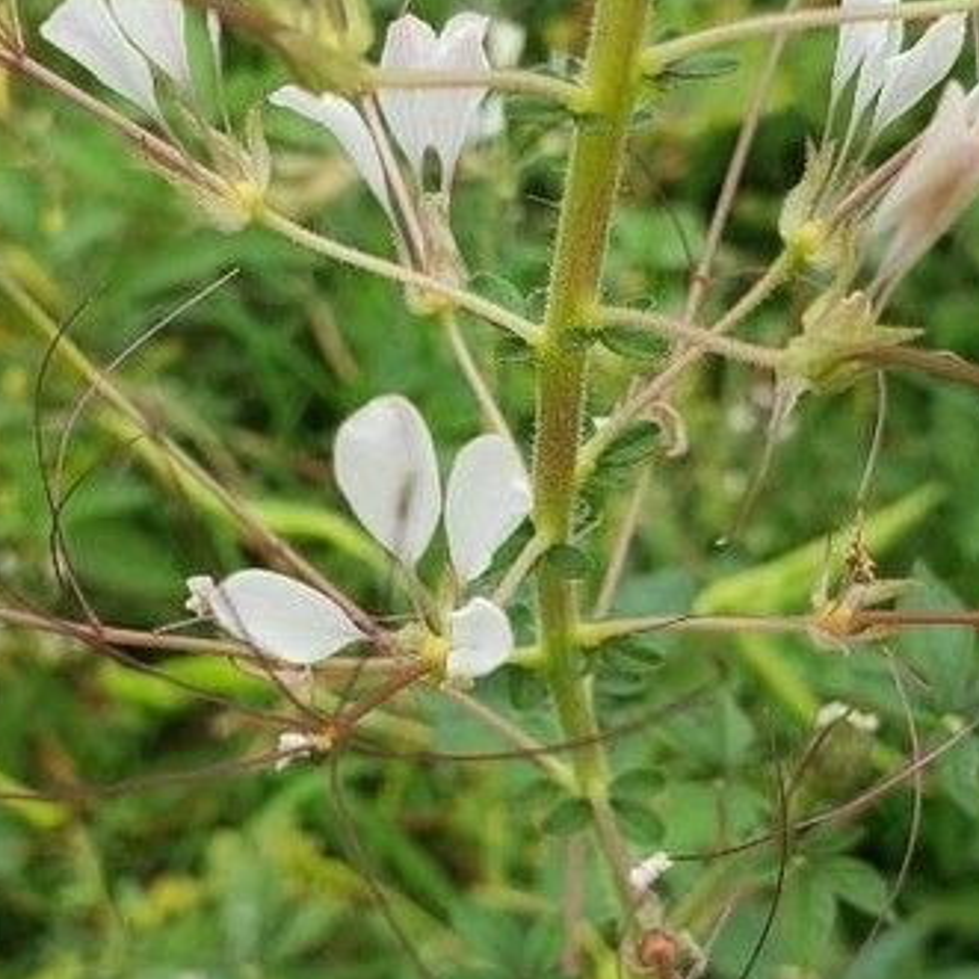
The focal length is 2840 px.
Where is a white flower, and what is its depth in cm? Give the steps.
Location: (403, 533)
Opposite edges: (232, 637), (522, 459)
Apparent size = sqrt((522 - 232)^2 + (637 - 459)^2) = 340 px
Actual size ≈ 4.4 cm
Distance from the camera = focal length * actual size / apparent size = 2840 * 4.4 / 340 = 36.8 cm
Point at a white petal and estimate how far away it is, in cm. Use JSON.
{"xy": [149, 1], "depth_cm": 37.7}
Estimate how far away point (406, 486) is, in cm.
37.0
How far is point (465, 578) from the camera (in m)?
0.378
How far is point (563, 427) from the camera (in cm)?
37.7
